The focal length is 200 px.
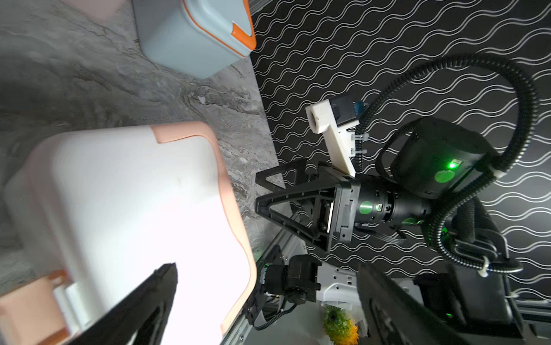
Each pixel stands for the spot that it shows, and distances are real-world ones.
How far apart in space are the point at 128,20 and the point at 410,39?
2.117 ft

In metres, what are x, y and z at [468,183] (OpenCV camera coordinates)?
(0.178, 0.009, 0.189)

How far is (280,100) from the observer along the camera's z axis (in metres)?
0.716

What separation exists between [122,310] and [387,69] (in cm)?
68.5

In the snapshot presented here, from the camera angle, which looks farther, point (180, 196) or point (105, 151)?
point (180, 196)

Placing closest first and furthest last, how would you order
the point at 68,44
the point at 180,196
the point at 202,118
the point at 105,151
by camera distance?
the point at 105,151 → the point at 180,196 → the point at 68,44 → the point at 202,118

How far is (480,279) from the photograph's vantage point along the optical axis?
0.228 metres

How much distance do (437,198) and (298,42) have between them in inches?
24.53

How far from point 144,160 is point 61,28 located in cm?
24.6

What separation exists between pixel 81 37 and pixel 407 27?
0.694 meters

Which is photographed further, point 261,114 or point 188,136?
point 261,114

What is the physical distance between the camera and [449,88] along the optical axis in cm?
50.2

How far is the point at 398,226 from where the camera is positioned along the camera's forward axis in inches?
9.04

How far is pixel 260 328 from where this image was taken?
477 millimetres

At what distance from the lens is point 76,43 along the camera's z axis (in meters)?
0.248

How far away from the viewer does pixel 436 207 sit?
21.1 cm

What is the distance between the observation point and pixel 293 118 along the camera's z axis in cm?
70.7

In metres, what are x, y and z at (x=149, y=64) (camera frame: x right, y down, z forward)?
(-0.228, -0.182, 0.339)

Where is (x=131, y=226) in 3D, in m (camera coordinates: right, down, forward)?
(-0.111, 0.039, 0.149)

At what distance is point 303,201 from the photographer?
224 mm

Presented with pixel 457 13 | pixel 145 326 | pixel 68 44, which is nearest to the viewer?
pixel 145 326

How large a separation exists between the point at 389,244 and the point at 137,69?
2.594 ft

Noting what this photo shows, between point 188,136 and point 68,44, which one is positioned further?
point 68,44
